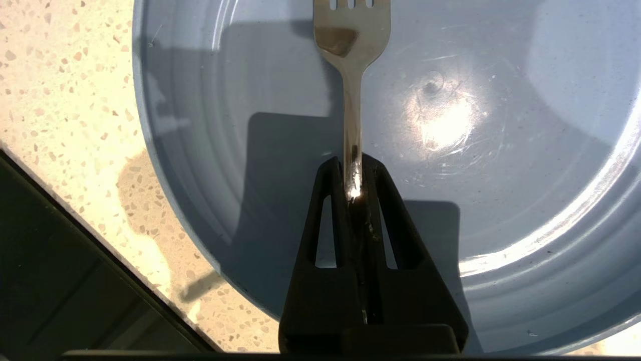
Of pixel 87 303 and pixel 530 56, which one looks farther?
pixel 87 303

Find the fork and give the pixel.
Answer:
(352, 100)

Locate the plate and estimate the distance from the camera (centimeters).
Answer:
(501,210), 12.2 centimeters

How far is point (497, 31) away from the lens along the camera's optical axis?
0.110 metres

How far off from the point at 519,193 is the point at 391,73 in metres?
0.065

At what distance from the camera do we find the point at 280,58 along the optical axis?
0.122 meters

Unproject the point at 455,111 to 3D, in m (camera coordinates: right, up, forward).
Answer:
(0.050, 0.027, 0.118)

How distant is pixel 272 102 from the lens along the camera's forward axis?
126mm

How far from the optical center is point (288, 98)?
0.407 feet

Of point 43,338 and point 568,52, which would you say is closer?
point 568,52

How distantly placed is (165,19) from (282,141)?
0.058 metres

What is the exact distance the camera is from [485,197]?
122 mm

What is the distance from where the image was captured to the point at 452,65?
0.115 meters

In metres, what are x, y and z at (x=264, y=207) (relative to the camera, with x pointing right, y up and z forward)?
(-0.022, -0.009, 0.131)

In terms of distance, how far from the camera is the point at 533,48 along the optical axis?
0.358 feet

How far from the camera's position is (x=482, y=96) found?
115 mm

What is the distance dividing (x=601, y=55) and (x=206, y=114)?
13.8 centimetres
